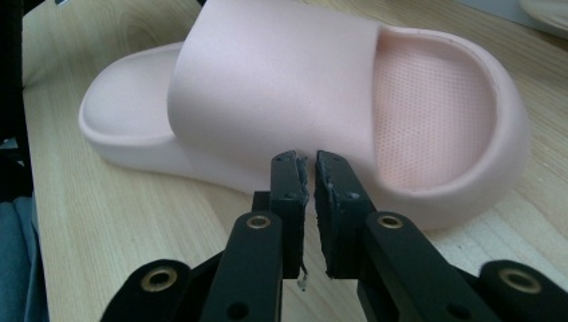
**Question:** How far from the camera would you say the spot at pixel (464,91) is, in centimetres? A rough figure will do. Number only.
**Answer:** 13

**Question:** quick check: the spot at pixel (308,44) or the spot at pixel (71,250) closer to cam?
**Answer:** spot at pixel (308,44)

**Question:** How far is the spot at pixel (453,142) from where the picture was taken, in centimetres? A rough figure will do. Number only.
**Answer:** 13

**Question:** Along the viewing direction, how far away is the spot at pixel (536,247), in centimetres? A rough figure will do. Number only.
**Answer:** 12

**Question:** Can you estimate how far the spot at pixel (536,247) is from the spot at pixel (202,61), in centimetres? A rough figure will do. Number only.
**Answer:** 15

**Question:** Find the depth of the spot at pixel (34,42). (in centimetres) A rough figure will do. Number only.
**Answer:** 32

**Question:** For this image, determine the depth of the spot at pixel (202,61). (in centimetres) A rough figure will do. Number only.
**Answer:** 12

